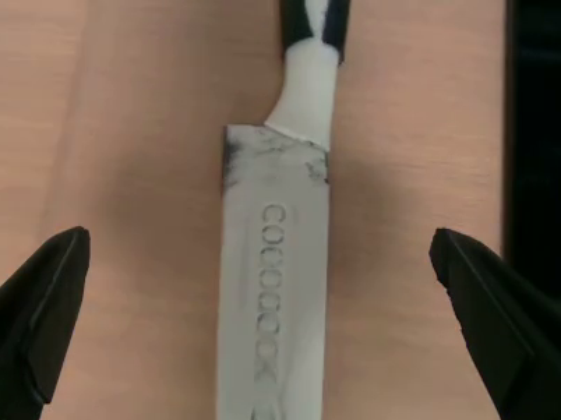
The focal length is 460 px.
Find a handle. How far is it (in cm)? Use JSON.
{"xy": [325, 20], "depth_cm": 19.7}
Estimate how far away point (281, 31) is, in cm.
21.6
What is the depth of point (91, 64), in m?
0.224
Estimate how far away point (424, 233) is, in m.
0.200
